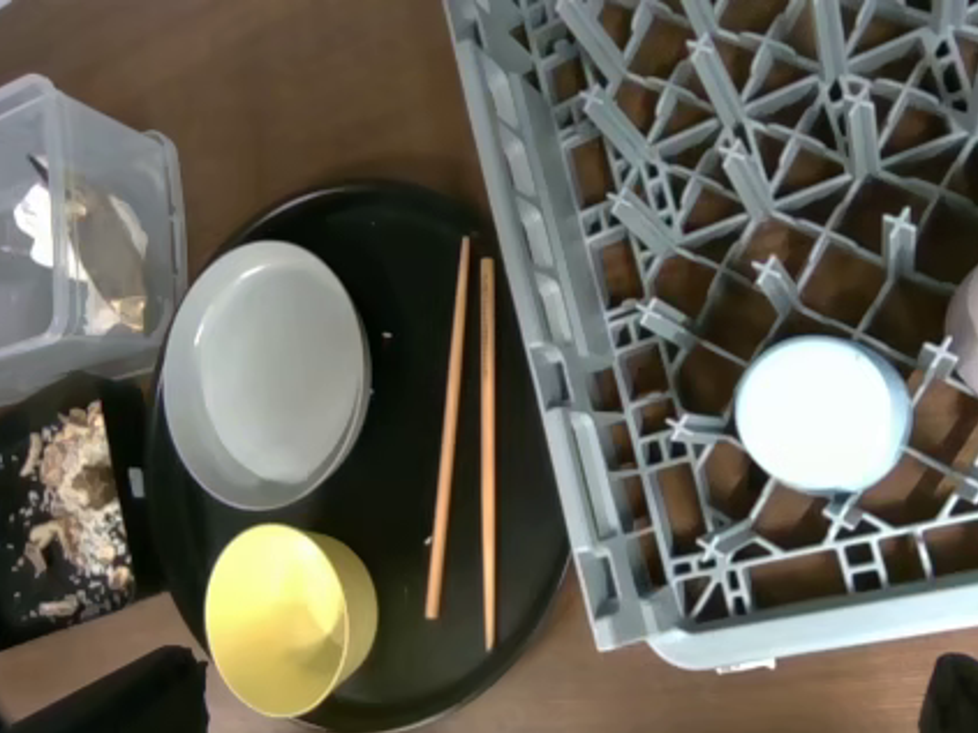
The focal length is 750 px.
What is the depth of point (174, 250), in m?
0.583
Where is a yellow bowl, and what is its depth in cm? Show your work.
Location: (292, 593)
Opposite edges: (291, 528), (291, 715)
Size in the image = 715 − 528 = 187 px
Physical size ≈ 11.7 cm
Distance = focal length × physical size / size in the image = 750 × 11.7 / 187 = 46.9 cm
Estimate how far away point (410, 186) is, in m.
0.479
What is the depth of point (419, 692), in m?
0.479
